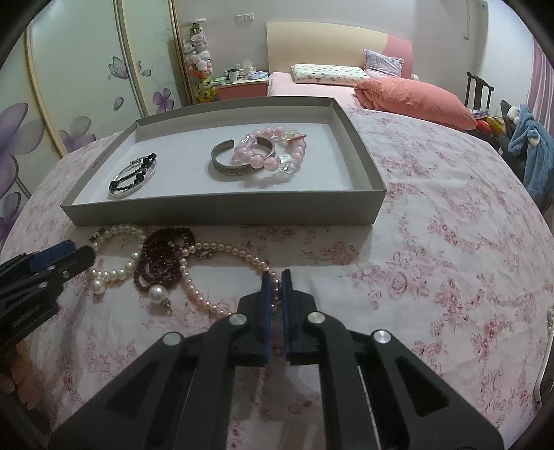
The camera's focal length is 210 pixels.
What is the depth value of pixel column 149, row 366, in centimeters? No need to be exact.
5 centimeters.
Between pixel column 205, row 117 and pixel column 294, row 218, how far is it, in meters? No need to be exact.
Around 0.24 meters.
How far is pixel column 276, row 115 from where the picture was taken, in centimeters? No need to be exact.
I'd say 27 centimeters.
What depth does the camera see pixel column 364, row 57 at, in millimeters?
Depth: 1443 millimeters.
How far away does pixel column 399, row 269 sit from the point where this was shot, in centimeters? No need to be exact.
About 13 centimeters from the camera.
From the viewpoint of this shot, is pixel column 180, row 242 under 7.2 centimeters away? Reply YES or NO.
NO
